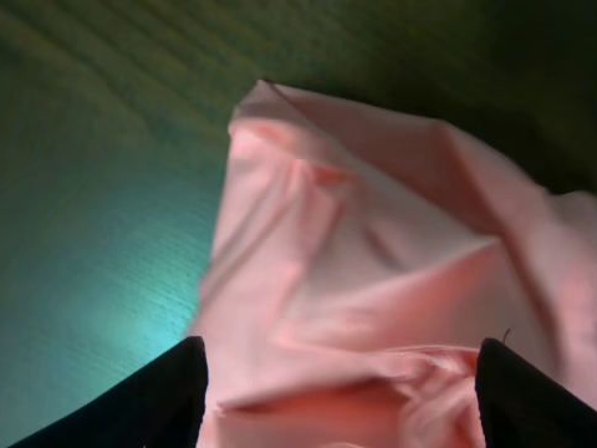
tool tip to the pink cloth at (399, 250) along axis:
7.0 cm
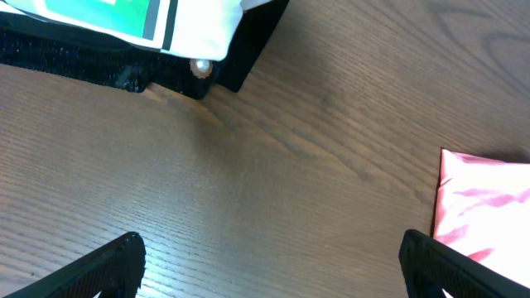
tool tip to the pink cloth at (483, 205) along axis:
20.1 cm
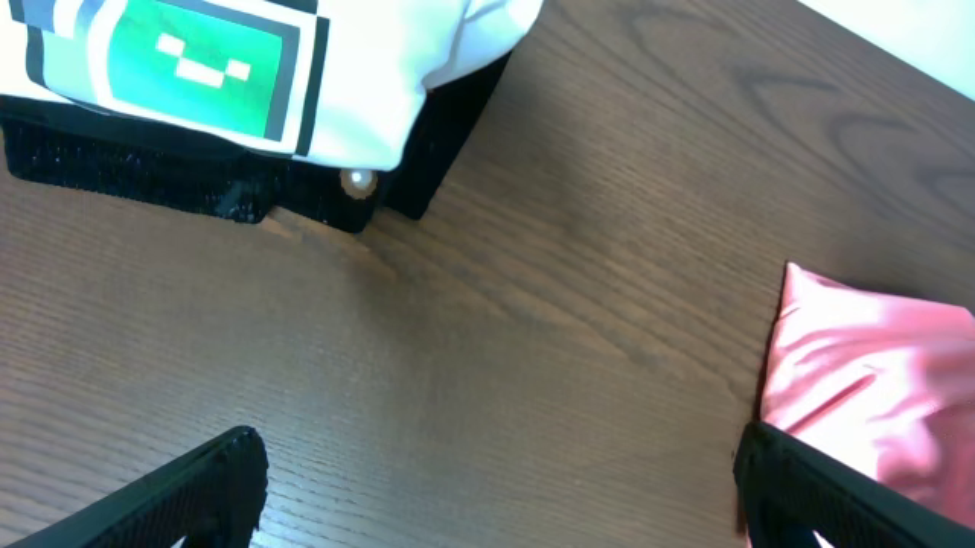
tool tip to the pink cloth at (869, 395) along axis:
21.7 cm
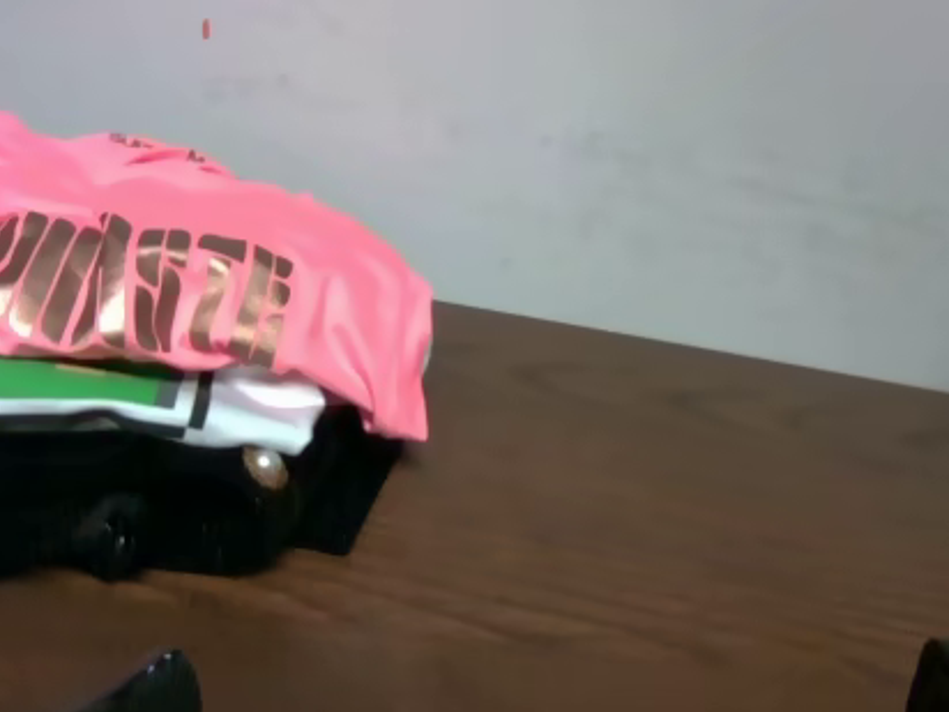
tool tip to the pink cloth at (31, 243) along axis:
22.0 cm
